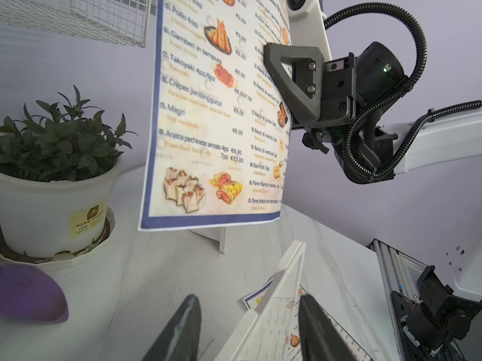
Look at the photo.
> Moving the center of a region of interest from the menu at (220, 117) over to the potted plant at (50, 164), is the horizontal move to the right or left?
(a) left (b) right
a
> Starting at the camera, which would the arm touch after the longer straight move, the menu at (220, 117) or the potted plant at (50, 164)?
(a) the potted plant (b) the menu
a
> Going to the potted plant at (50, 164) after the menu at (220, 117), would the gripper head right or left?
(a) right (b) left
b
> Suppose a sound pulse were emitted from the camera. Which would it hit sooner, the potted plant at (50, 164) or the menu at (220, 117)?
(a) the menu (b) the potted plant
a
